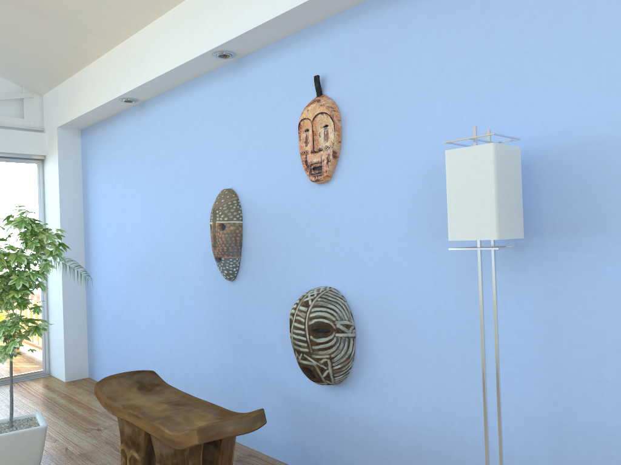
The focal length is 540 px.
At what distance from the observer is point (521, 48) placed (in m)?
1.84

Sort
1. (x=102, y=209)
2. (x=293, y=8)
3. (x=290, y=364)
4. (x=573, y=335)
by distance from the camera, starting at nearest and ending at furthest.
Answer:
(x=573, y=335) → (x=293, y=8) → (x=290, y=364) → (x=102, y=209)

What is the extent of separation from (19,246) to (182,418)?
3360mm

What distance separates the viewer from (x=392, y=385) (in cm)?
228

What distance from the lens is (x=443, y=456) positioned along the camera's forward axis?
2.10 meters

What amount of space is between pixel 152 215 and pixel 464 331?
8.28 ft

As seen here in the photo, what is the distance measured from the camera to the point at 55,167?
15.4 feet

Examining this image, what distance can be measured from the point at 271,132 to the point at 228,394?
1.55 metres

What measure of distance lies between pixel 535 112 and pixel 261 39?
4.92 feet

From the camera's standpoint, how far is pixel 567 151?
68.4 inches

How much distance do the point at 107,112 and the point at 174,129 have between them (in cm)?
95

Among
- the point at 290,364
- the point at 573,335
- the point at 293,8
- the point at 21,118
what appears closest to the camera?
the point at 573,335

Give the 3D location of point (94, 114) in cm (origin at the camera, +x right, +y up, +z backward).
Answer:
(-169, 93, -421)

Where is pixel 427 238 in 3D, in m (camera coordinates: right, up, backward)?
(0.46, -0.03, -2.14)

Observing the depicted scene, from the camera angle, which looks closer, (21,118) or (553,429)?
(553,429)

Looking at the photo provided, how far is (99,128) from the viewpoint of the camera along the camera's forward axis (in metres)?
4.48

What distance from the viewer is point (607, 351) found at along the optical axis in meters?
1.66

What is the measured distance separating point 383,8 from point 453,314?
130 cm

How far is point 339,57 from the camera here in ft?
8.09

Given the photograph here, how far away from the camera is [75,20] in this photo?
3.54m

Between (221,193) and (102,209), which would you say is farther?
(102,209)

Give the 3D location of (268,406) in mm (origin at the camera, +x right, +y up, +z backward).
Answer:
(-228, -941, -2904)

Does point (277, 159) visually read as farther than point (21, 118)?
No
